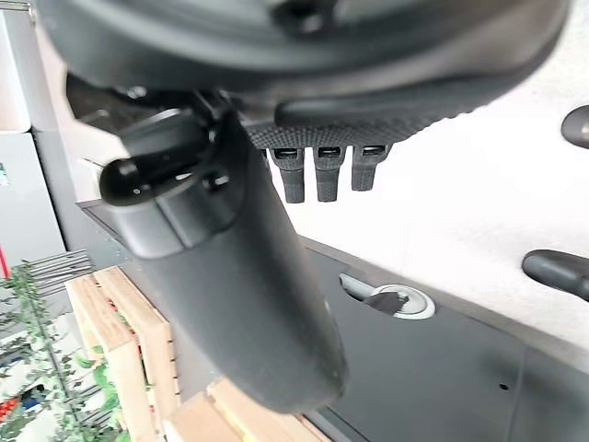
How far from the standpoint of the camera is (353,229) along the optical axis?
0.747m

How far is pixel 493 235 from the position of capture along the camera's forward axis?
54.1cm

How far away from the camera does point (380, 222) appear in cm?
68.9

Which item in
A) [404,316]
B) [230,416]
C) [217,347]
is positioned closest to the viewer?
[217,347]

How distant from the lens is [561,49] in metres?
0.408

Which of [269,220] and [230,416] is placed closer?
[269,220]

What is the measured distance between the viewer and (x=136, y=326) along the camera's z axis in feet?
2.335

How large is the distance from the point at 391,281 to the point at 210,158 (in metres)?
0.676

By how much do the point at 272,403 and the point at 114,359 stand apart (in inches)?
28.95

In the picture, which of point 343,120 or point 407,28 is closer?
point 407,28

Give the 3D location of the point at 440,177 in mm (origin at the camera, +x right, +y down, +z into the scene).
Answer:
(303, -105, 573)

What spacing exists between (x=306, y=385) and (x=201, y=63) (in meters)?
0.076

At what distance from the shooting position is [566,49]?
15.90 inches

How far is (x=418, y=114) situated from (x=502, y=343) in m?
0.597

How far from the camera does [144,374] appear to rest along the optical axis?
0.696 m

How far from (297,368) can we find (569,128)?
584mm

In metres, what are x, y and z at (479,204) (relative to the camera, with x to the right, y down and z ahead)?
(0.362, -0.046, 0.542)

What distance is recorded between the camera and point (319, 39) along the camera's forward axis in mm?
42

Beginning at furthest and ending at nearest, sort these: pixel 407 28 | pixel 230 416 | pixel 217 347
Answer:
pixel 230 416 → pixel 217 347 → pixel 407 28

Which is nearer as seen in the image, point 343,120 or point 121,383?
point 343,120

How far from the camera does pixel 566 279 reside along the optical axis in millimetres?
460

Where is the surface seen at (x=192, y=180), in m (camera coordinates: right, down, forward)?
(-0.018, -0.009, 0.050)
